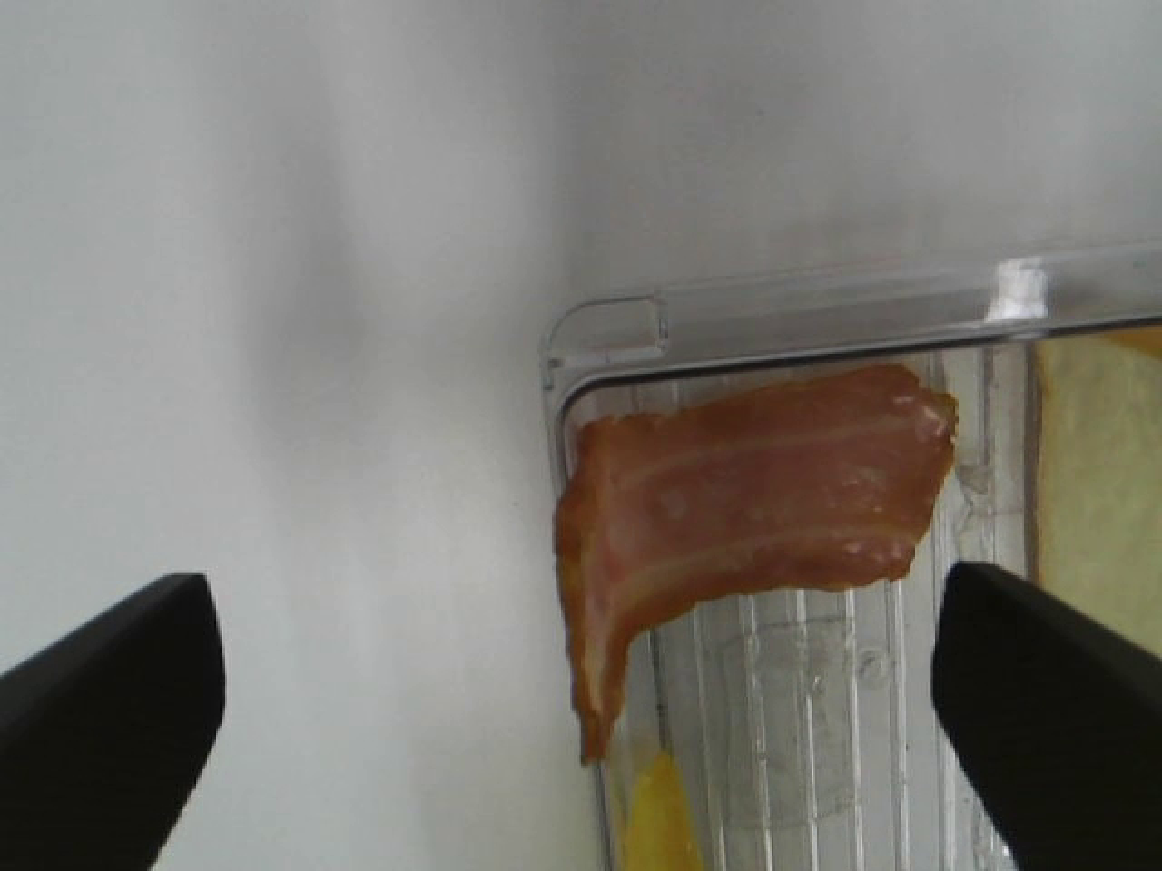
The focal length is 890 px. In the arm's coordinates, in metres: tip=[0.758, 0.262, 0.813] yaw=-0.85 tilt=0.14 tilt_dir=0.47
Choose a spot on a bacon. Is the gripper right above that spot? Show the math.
Bacon: at (754, 510)
Where the gripper would land: (573, 604)
Error right in the picture ≈ 0.043 m
Error up in the picture ≈ -0.010 m (as if seen from straight overhead; perspective puts the point's pixel above the landing spot)
Picture right, in the arm's axes = (cos(yaw), sin(yaw)) = (cos(-0.85), sin(-0.85)) = (0.660, -0.751)
Picture up, in the arm's axes = (-sin(yaw), cos(yaw)) = (0.751, 0.660)
Move = error right × picture right + error up × picture up = 0.043 × (0.660, -0.751) + (-0.010) × (0.751, 0.660) = (0.021, -0.039) m
Target = tip + move = (0.758, 0.262) + (0.021, -0.039) = (0.779, 0.223) m
Length of the move = √(0.021² + (-0.039)²) = 0.044 m
Lined up (within 0.02 m)? 0.044 ≥ 0.02, so no
